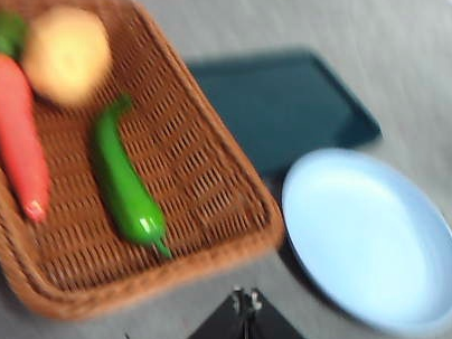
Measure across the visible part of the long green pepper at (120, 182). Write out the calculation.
Real span: about 3.1 cm
Opposite edges: (100, 189), (140, 177)
Apparent span = sqrt((140 - 100)^2 + (189 - 177)^2) = 42 px
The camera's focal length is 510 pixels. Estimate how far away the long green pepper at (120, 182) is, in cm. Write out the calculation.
Distance from the camera = focal length * real span / apparent span = 510 * 3.1 / 42 = 37.6 cm
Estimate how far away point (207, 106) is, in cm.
43.0
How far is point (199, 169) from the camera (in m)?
0.422
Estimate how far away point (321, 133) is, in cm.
57.0
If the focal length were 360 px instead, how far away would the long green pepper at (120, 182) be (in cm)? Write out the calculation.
Distance from the camera = focal length * real span / apparent span = 360 * 3.1 / 42 = 26.6 cm
